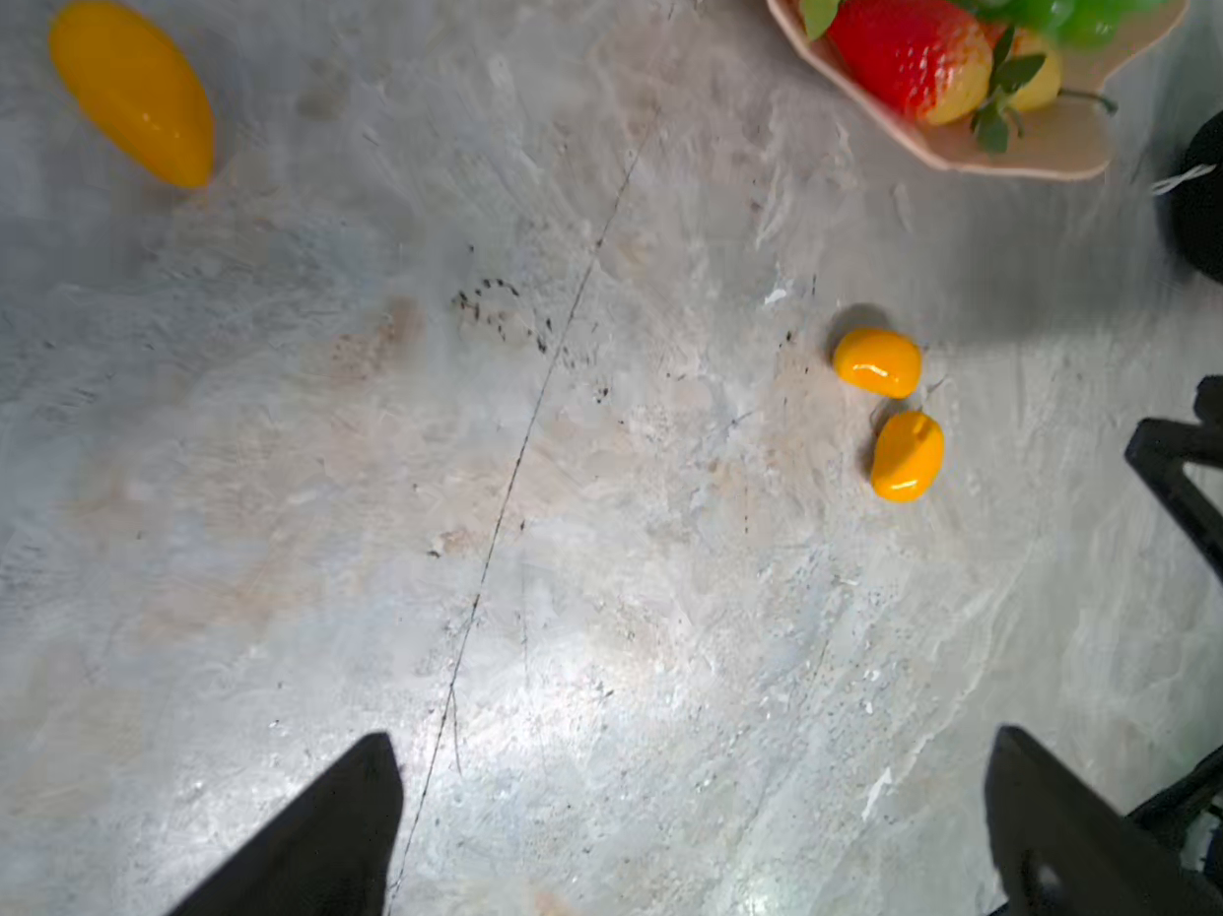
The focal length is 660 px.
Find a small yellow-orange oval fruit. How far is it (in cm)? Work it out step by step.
Position in the image: (877, 359)
Edge pixels: (836, 347), (921, 375)
Size in pixels = √((921 − 836)² + (375 − 347)²) = 89 px
True size ≈ 3.6 cm
Distance = focal length × true size ÷ size in pixels = 660 × 3.6 ÷ 89 = 26.7 cm
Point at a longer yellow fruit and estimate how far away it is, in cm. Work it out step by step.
Position in the image: (128, 76)
Edge pixels: (102, 129), (180, 51)
Size in pixels = √((180 − 102)² + (129 − 51)²) = 110 px
True size ≈ 2.3 cm
Distance = focal length × true size ÷ size in pixels = 660 × 2.3 ÷ 110 = 13.8 cm
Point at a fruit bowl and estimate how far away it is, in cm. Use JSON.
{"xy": [1060, 146], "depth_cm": 24.9}
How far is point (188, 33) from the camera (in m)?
0.169
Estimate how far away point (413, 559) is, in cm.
19.6
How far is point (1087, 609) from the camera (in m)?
0.360
